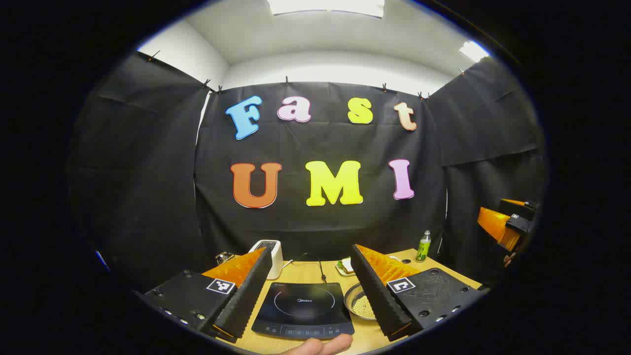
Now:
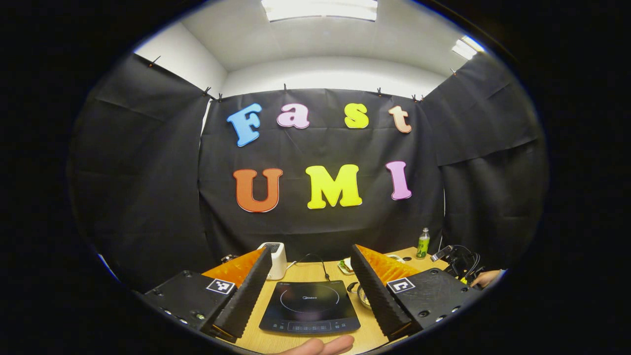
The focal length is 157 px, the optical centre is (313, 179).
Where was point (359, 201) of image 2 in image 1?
[359, 199]
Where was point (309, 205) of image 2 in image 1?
[308, 202]
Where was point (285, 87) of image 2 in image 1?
[286, 79]
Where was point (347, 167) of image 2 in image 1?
[349, 163]
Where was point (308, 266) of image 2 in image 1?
[305, 266]
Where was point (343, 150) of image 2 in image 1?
[345, 145]
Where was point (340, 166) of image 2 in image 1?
[342, 162]
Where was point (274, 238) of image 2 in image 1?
[271, 235]
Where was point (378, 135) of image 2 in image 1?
[382, 131]
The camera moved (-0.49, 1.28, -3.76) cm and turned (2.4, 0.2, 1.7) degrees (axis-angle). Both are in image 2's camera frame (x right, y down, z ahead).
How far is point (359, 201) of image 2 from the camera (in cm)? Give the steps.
Same point in image 1: (359, 199)
Lens distortion: small
Corrected for the turn = (359, 199) rotated by (-2.4, -0.2, -1.7) degrees = (359, 204)
Disparity in y = 204 − 201 = 3 px, too small to triangulate
Depth by eye ≈ 93.4 cm
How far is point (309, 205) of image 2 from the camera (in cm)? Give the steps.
Same point in image 1: (308, 202)
Lens distortion: small
Corrected for the turn = (308, 202) rotated by (-2.4, -0.2, -1.7) degrees = (308, 209)
Disparity in y = 209 − 205 = 4 px, too small to triangulate
Depth by eye ≈ 91.4 cm
